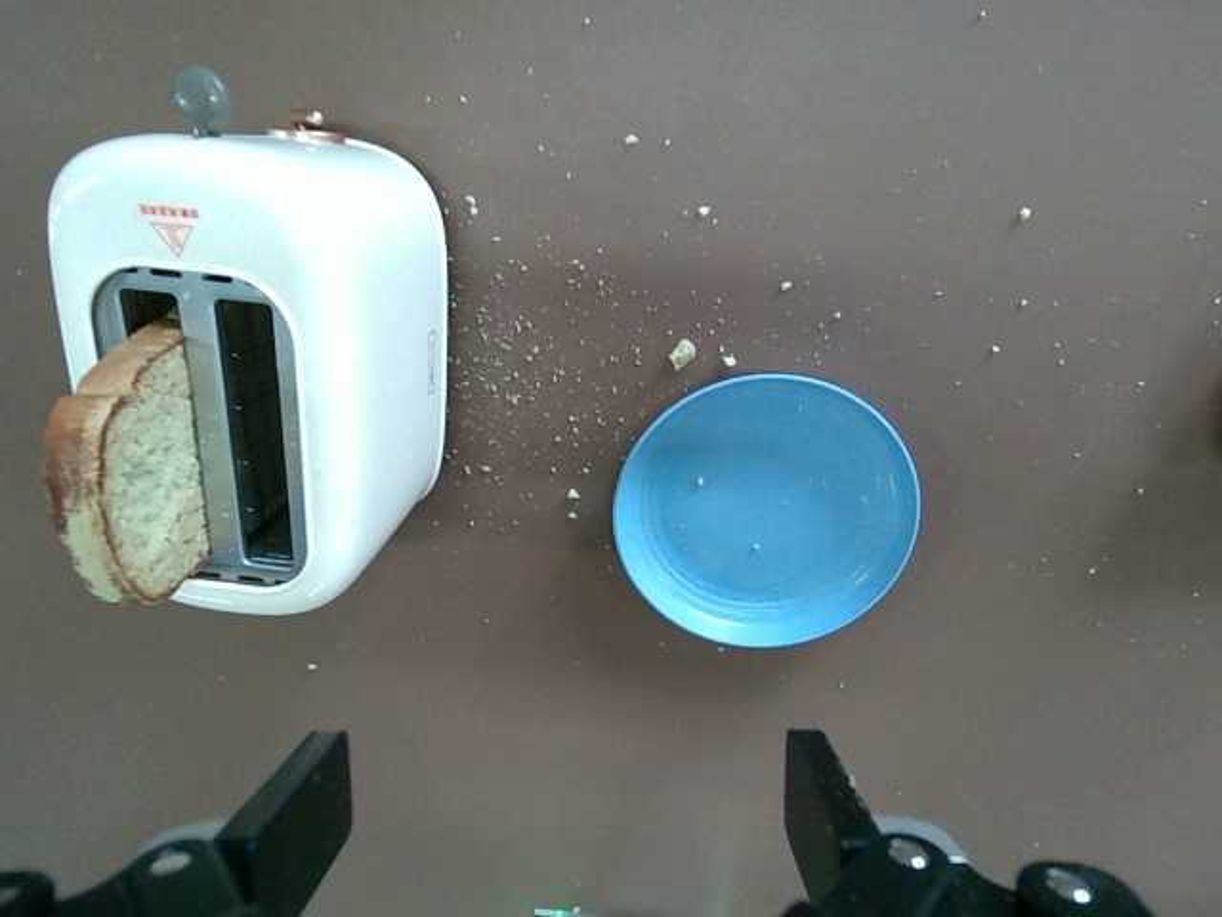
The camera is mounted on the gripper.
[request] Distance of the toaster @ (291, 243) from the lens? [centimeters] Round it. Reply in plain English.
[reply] The estimated depth of the toaster @ (291, 243) from the camera is 30 cm.
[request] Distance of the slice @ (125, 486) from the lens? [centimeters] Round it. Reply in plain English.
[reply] The estimated depth of the slice @ (125, 486) from the camera is 29 cm.
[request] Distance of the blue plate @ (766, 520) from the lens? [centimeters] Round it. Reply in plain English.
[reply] The estimated depth of the blue plate @ (766, 520) from the camera is 50 cm.
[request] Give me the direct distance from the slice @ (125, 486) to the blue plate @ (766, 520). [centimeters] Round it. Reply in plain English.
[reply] Between the slice @ (125, 486) and the blue plate @ (766, 520), the distance is 36 cm.
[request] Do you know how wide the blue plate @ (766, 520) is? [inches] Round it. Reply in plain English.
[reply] Edge to edge, the blue plate @ (766, 520) spans 8 in.
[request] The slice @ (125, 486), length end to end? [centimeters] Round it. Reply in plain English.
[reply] The longest visible dimension of the slice @ (125, 486) is 10 cm.
